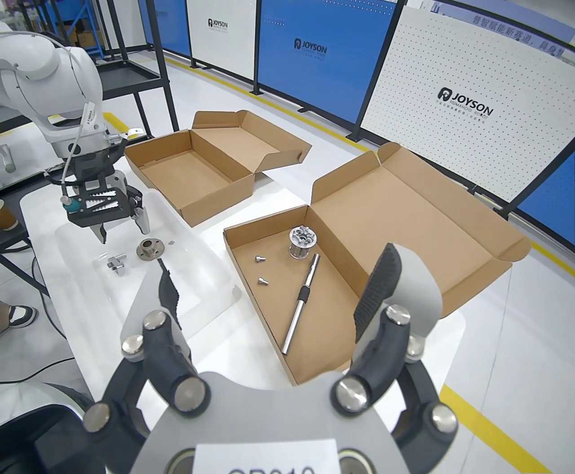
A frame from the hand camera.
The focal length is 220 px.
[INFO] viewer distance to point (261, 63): 2.20 m
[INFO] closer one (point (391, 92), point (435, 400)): Point (435, 400)
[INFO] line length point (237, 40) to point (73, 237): 2.82 m
